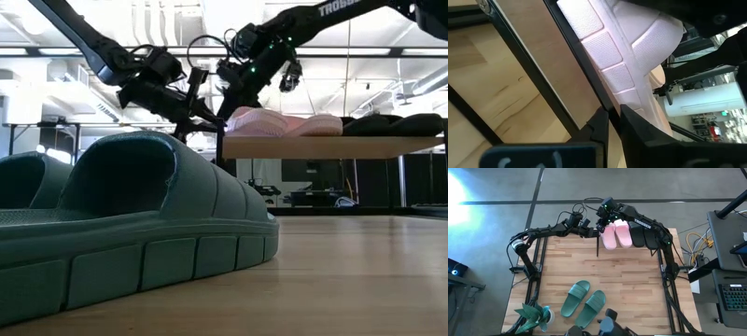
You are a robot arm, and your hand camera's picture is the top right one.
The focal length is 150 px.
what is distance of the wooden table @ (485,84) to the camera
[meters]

0.196 meters

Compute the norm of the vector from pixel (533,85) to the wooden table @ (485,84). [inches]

2.7 inches

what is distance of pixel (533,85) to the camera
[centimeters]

25.2 centimeters

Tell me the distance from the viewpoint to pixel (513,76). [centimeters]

22.8 centimeters

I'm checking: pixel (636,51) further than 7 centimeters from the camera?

yes

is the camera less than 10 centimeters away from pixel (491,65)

no

